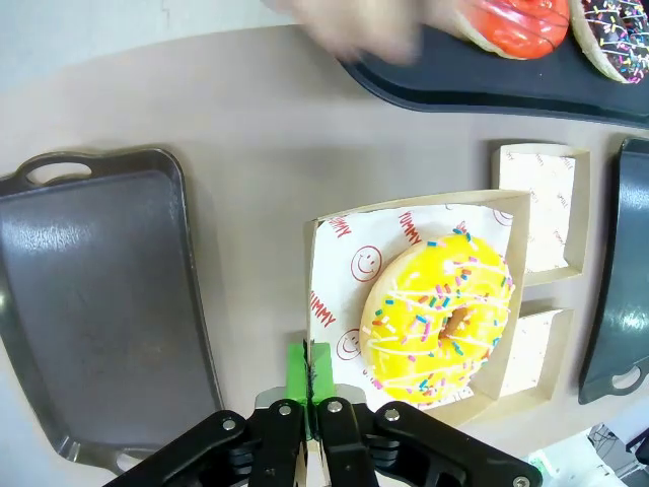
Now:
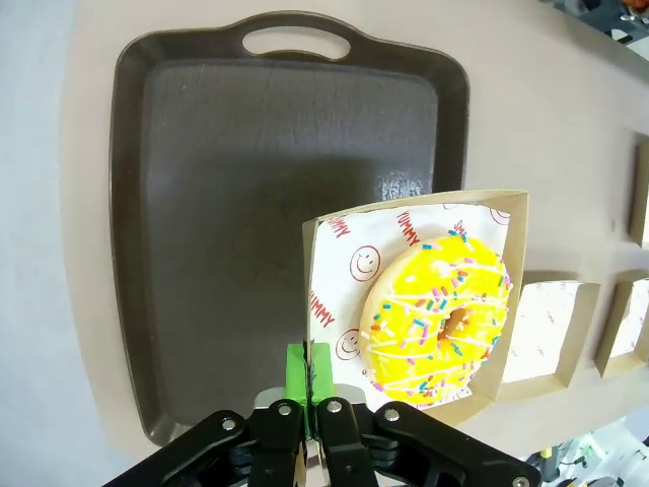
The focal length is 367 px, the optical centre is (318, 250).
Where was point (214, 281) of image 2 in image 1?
[63, 348]
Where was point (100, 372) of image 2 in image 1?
[24, 407]
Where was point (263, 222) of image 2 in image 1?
[77, 307]
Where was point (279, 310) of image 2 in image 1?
[106, 368]
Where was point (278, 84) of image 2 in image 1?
[61, 204]
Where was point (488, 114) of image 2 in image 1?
[239, 183]
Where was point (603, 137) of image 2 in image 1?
[424, 162]
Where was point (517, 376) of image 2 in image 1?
hidden
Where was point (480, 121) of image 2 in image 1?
[230, 193]
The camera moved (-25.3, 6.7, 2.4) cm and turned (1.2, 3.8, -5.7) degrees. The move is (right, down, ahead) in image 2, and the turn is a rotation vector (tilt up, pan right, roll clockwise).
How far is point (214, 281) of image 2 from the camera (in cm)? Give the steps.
Match in image 1: (63, 348)
Lens distortion: too large to triangulate
Depth ≈ 31.4 cm
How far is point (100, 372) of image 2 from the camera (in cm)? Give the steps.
Match in image 1: (24, 407)
Lens distortion: too large to triangulate
Depth ≈ 32.4 cm
